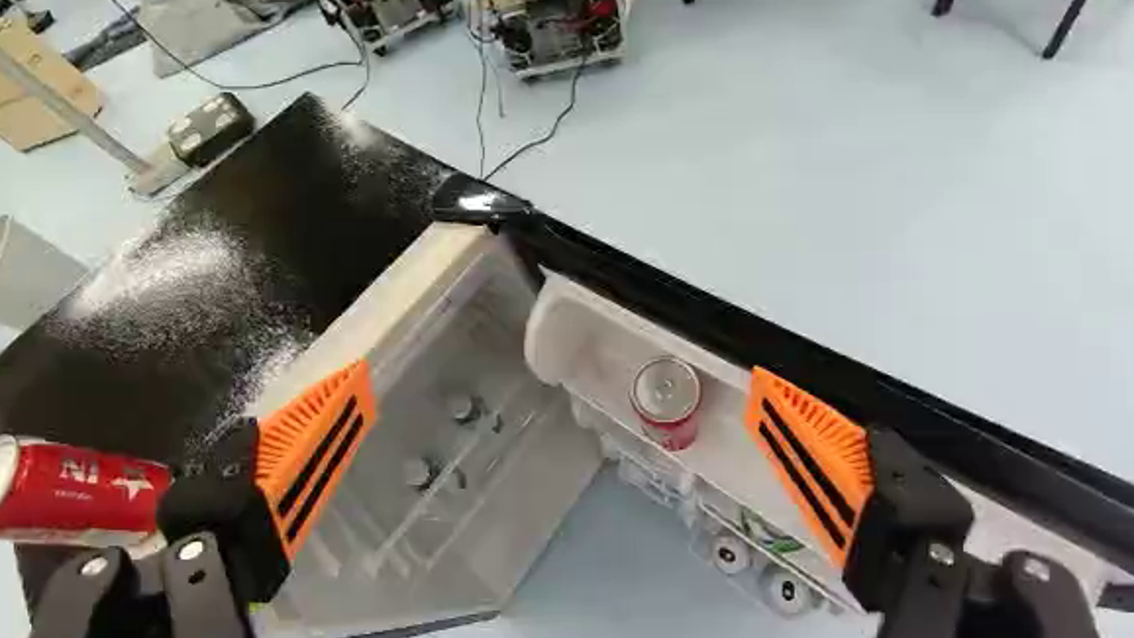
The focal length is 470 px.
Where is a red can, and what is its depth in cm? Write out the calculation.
Position in the image: (101, 489)
Endpoints: (58, 542), (69, 446)
Size in the image = sqrt((69 - 58)**2 + (542 - 446)**2) = 97 px
Actual size ~ 6.0 cm
Distance from the camera = focal length * actual size / size in the image = 470 * 6.0 / 97 = 29.1 cm
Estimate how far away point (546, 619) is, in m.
0.915
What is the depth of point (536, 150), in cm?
165.3
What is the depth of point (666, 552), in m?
0.929
